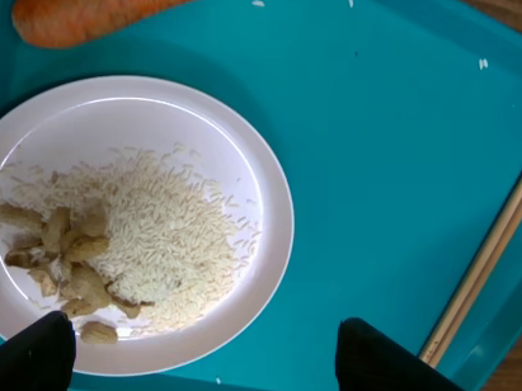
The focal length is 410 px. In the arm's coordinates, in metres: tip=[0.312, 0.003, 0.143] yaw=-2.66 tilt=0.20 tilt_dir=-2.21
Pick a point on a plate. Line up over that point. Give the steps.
Plate: pixel (106, 117)
Spot straight below the gripper: (159, 156)
Error right in the image ≈ -0.028 m
Error up in the image ≈ 0.022 m
Image right, in the arm's axes = (cos(yaw), sin(yaw)) = (cos(-2.66), sin(-2.66)) = (-0.886, -0.463)
Image up, in the arm's axes = (-sin(yaw), cos(yaw)) = (0.463, -0.886)
Move = error right × image right + error up × image up = -0.028 × (-0.886, -0.463) + 0.022 × (0.463, -0.886) = (0.035, -0.007) m
Target = tip + move = (0.312, 0.003) + (0.035, -0.007) = (0.347, -0.004) m
Length of the move = √(0.035² + (-0.007)²) = 0.036 m
Lined up to begin with (within 0.02 m)? 0.036 ≥ 0.02, so no
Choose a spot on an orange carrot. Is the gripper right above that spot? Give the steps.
Orange carrot: pixel (71, 9)
Spot straight below the gripper: (159, 156)
Error right in the image ≈ -0.036 m
Error up in the image ≈ 0.073 m
Image right, in the arm's axes = (cos(yaw), sin(yaw)) = (cos(-2.66), sin(-2.66)) = (-0.886, -0.463)
Image up, in the arm's axes = (-sin(yaw), cos(yaw)) = (0.463, -0.886)
Move = error right × image right + error up × image up = -0.036 × (-0.886, -0.463) + 0.073 × (0.463, -0.886) = (0.066, -0.048) m
Target = tip + move = (0.312, 0.003) + (0.066, -0.048) = (0.378, -0.045) m
Length of the move = √(0.066² + (-0.048)²) = 0.082 m
Lined up (within 0.02 m)? 0.082 ≥ 0.02, so no
